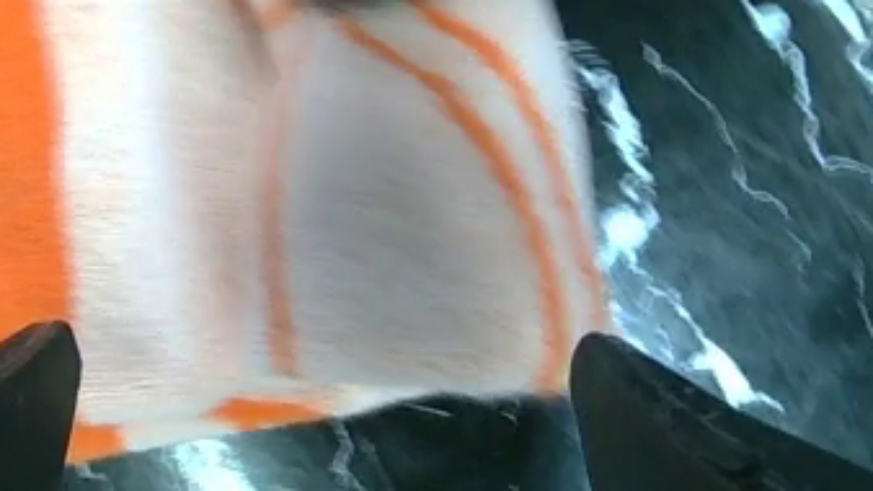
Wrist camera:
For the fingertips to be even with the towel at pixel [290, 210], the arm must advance 1.2 inches.
